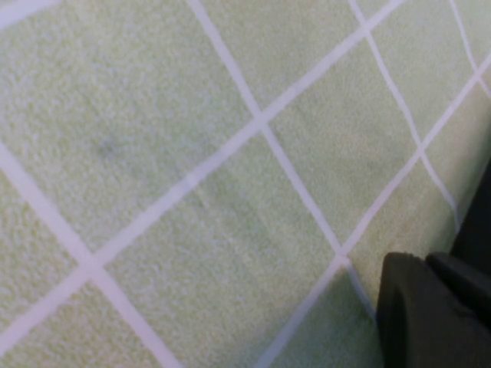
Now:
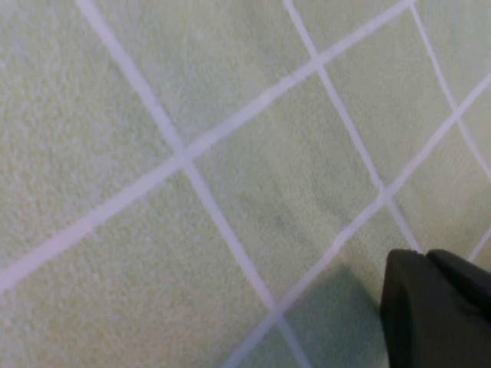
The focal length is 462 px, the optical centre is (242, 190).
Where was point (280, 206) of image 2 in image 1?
[95, 129]
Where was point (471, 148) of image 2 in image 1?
[382, 70]
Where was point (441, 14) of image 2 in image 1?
out of view
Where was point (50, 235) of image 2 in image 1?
out of view
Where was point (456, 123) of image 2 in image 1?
[361, 39]
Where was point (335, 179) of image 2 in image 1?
[185, 98]
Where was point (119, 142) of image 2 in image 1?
out of view
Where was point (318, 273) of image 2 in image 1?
[159, 215]
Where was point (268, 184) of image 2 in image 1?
[73, 99]
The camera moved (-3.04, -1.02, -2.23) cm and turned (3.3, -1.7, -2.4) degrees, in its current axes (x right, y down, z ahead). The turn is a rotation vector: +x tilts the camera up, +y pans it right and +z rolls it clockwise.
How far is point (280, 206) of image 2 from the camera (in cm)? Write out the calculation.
Same point in image 1: (95, 129)
Lens distortion: small
Without the rotation = (95, 129) rotated by (-3.3, 1.7, 2.4) degrees = (113, 151)
Disparity in x = 113 - 280 = -167 px
Pixels from centre = 113 - 242 = -129 px
Depth = (focal length * move right - pixels from centre * move ahead) / disparity = (462 * (-3.04) - (-129) * (-2.23)) / (-167) = (-1404.48 - 287.67) / (-167) = -1692.15 / (-167) = 10.1 cm
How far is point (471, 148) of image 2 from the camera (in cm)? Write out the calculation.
Same point in image 1: (382, 70)
Lens distortion: small
Without the rotation = (382, 70) rotated by (-3.3, 1.7, 2.4) degrees = (400, 103)
Disparity in x = 400 - 471 = -71 px
Pixels from centre = 400 - 242 = 158 px
Depth = (focal length * move right - pixels from centre * move ahead) / disparity = (462 * (-3.04) - 158 * (-2.23)) / (-71) = (-1404.48 - (-352.34)) / (-71) = -1052.14 / (-71) = 14.8 cm
